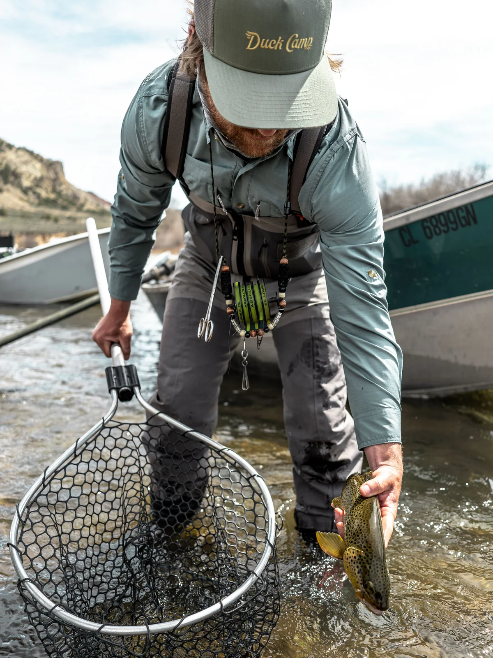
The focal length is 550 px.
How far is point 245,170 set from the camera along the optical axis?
1.96m

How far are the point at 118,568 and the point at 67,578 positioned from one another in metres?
0.33

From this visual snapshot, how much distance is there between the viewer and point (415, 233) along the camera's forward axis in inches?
161

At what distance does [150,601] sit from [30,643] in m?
0.45

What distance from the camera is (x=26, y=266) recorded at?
9.32 metres

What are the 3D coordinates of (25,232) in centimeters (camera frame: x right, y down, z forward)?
(-1060, -463, 2664)

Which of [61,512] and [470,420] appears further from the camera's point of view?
[470,420]

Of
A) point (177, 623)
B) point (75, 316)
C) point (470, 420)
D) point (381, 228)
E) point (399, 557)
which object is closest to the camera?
point (177, 623)

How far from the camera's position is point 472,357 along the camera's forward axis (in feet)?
13.9

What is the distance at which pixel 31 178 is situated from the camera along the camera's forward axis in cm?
4672

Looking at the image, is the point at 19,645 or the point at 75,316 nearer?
the point at 19,645

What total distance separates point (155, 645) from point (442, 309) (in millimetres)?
3157

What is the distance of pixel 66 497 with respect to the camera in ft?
10.3

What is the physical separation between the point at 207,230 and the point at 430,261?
229 cm

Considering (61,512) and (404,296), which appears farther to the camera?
(404,296)

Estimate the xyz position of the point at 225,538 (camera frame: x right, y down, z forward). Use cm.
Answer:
(-9, 89, 236)

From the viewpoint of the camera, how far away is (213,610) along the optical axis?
4.86ft

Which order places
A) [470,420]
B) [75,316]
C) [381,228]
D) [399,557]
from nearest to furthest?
[381,228]
[399,557]
[470,420]
[75,316]

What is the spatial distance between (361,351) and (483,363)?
282 centimetres

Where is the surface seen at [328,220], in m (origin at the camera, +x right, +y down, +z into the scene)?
(0.28, -0.37, 1.87)

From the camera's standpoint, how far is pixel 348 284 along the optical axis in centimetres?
181

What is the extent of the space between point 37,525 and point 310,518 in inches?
55.8

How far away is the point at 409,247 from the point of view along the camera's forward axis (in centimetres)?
414
